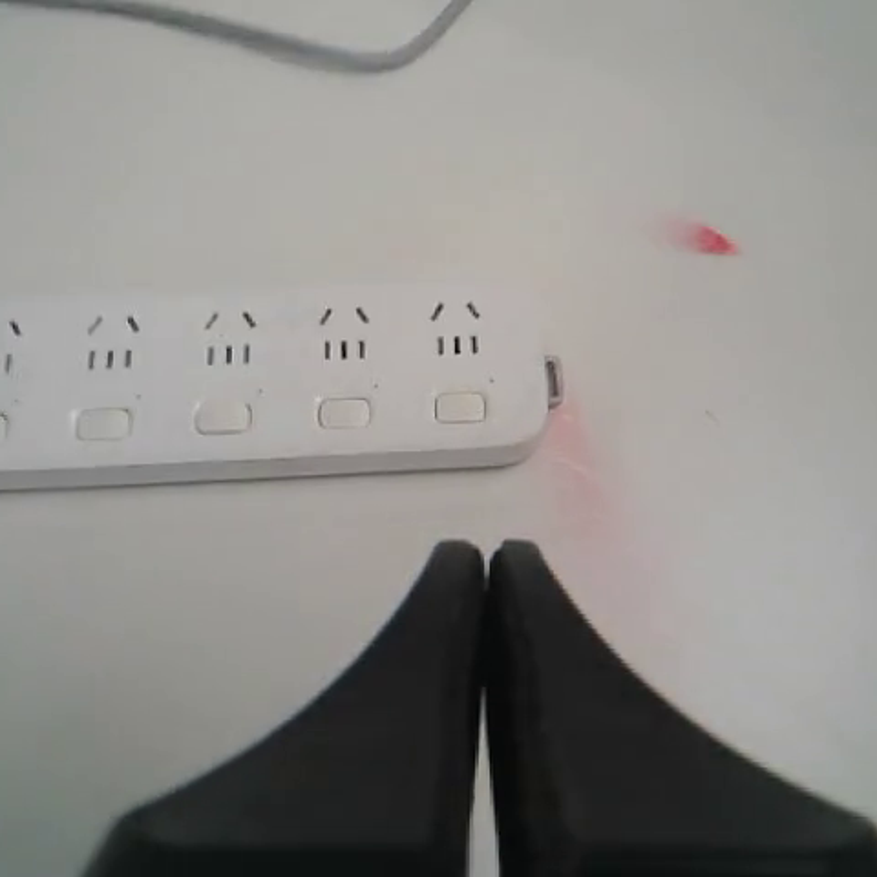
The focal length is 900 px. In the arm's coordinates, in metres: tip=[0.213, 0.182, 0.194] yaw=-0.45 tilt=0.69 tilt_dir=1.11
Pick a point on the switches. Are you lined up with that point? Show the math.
Switches: at (221, 417)
Going straight down, the gripper lands at: (459, 691)
Error right in the picture ≈ -0.087 m
Error up in the picture ≈ 0.092 m
Picture right, in the arm's axes = (cos(yaw), sin(yaw)) = (cos(-0.45), sin(-0.45)) = (0.900, -0.435)
Picture up, in the arm's axes = (-sin(yaw), cos(yaw)) = (0.435, 0.900)
Move = error right * picture right + error up * picture up = -0.087 * (0.900, -0.435) + 0.092 * (0.435, 0.900) = (-0.038, 0.121) m
Goal = tip + move = (0.213, 0.182) + (-0.038, 0.121) = (0.175, 0.303) m
Length of the move = sqrt((-0.038)^2 + 0.121^2) = 0.127 m
Lined up (within 0.02 m)? 0.127 >= 0.02, so no
